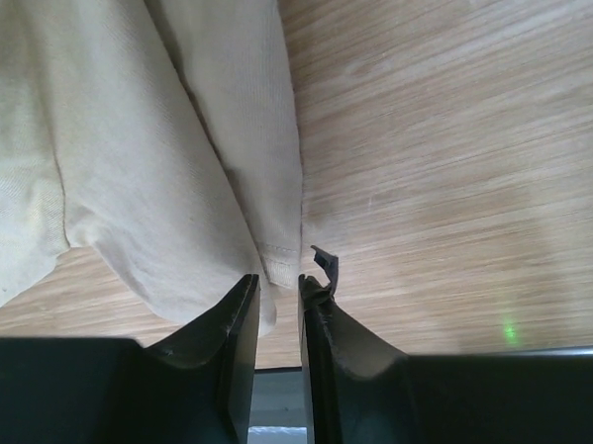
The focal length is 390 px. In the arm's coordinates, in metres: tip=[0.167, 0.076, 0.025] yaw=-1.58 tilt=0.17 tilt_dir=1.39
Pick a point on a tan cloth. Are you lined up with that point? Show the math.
Tan cloth: at (99, 101)
Where the gripper would land: (282, 261)
Error right in the image ≈ -0.055 m
Error up in the image ≈ 0.066 m
Image right, in the arm's axes = (cos(yaw), sin(yaw)) = (cos(-1.58), sin(-1.58)) = (-0.009, -1.000)
Image up, in the arm's axes = (-sin(yaw), cos(yaw)) = (1.000, -0.009)
Move = error right × image right + error up × image up = -0.055 × (-0.009, -1.000) + 0.066 × (1.000, -0.009) = (0.066, 0.054) m
Target = tip + move = (0.167, 0.076) + (0.066, 0.054) = (0.233, 0.130) m
Distance to move = √(0.066² + 0.054²) = 0.085 m
Lined up (within 0.02 m)? 0.085 ≥ 0.02, so no
